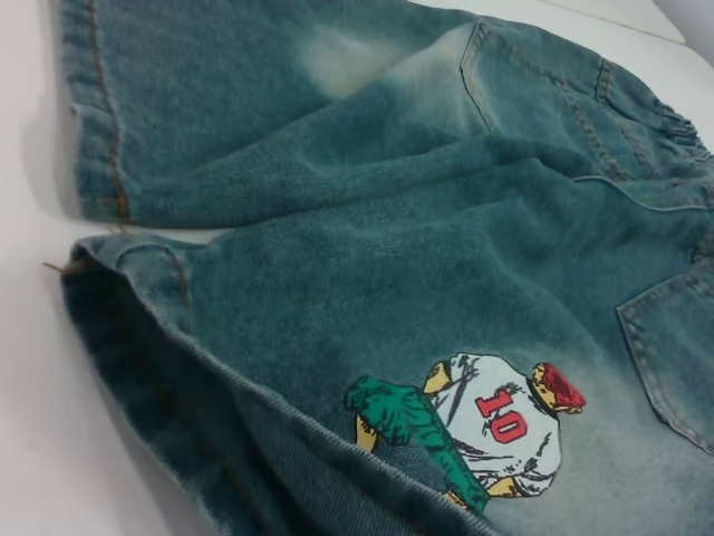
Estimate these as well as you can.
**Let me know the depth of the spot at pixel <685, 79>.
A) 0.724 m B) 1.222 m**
A

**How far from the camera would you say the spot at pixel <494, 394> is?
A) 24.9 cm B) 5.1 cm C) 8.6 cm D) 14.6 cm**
A

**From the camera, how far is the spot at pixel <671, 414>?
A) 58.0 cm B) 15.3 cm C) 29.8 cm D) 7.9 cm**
C

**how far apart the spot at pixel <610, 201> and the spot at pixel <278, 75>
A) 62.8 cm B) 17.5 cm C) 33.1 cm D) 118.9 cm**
B

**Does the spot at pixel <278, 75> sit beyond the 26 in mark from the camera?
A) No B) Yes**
A

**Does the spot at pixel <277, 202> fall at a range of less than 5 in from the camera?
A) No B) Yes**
A

